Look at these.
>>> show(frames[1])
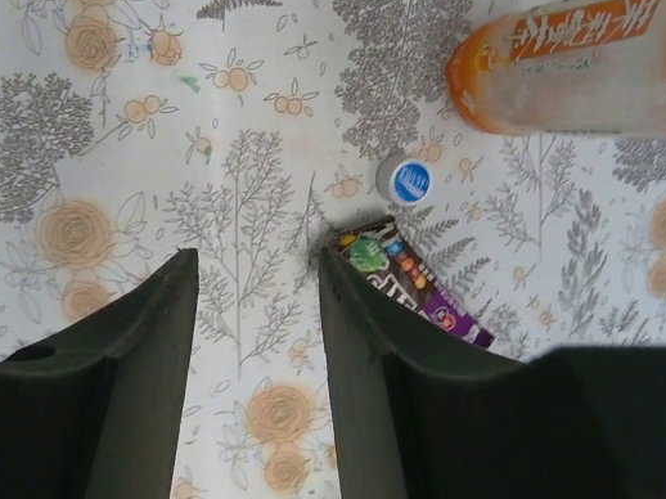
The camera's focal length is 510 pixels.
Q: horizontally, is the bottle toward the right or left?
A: Right.
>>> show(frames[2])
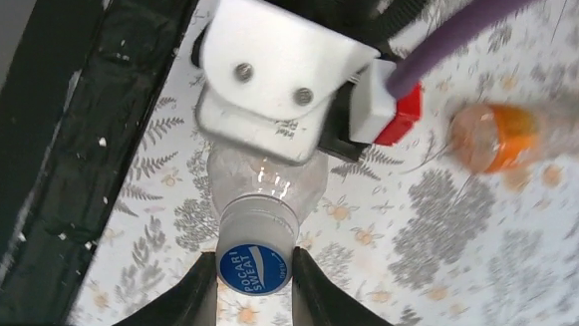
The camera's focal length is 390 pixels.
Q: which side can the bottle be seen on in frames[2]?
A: Right.
